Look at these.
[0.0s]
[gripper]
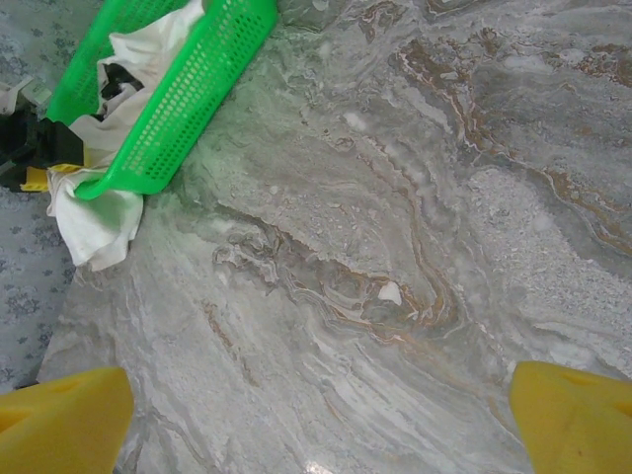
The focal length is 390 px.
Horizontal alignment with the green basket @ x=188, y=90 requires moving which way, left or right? left
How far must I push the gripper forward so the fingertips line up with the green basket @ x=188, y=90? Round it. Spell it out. forty-one centimetres
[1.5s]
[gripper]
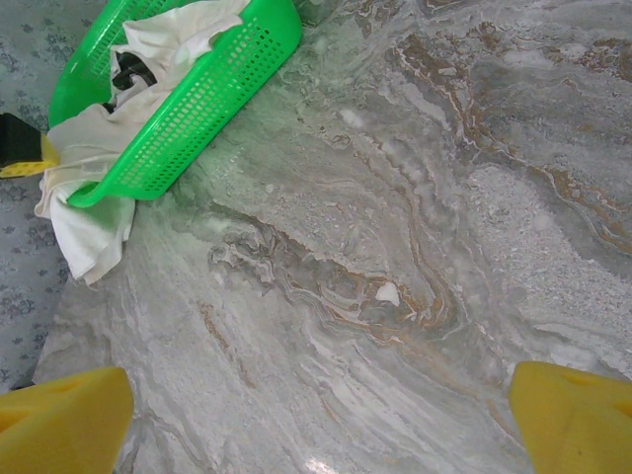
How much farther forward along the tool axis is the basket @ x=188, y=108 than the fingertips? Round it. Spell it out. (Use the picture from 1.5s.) thirty-six centimetres
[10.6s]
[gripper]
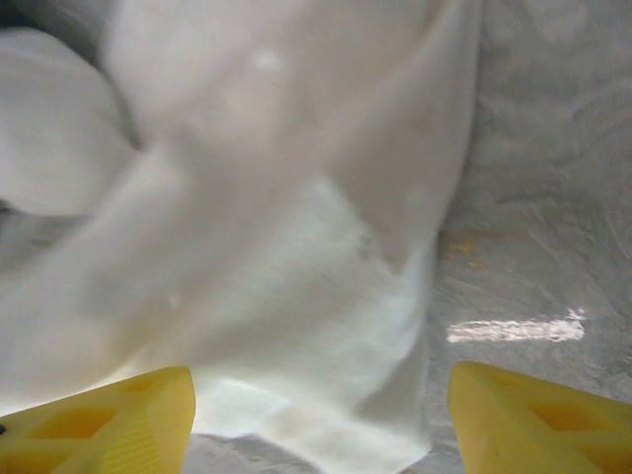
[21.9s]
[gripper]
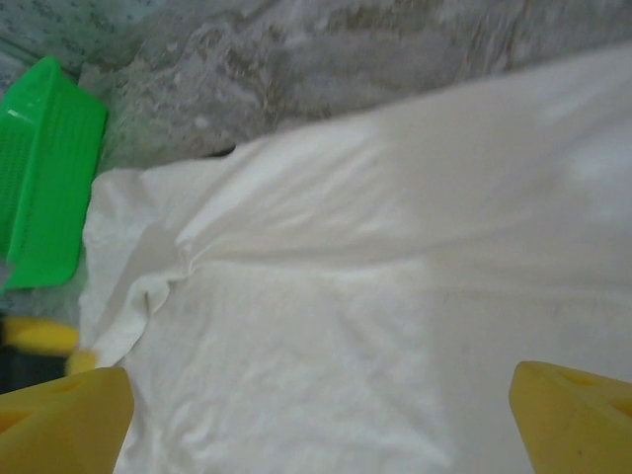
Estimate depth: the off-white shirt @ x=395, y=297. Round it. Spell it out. twenty-eight centimetres
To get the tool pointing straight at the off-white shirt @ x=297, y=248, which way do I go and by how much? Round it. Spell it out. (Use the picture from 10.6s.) one centimetre left, two centimetres up
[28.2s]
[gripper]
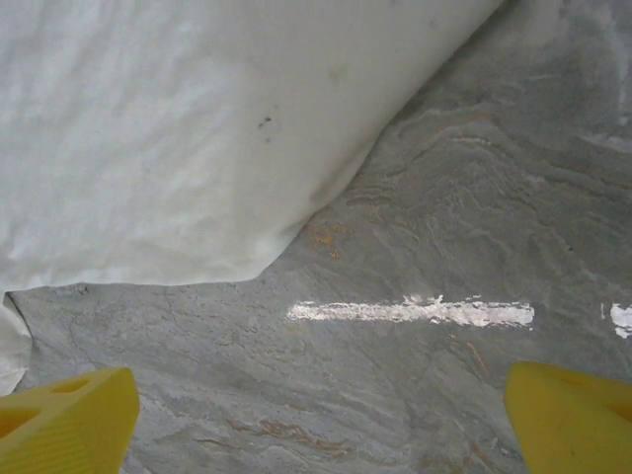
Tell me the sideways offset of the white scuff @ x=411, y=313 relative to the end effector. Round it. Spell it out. four centimetres right
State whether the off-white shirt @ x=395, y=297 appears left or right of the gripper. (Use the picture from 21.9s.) right
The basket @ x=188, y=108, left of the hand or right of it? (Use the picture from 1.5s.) left
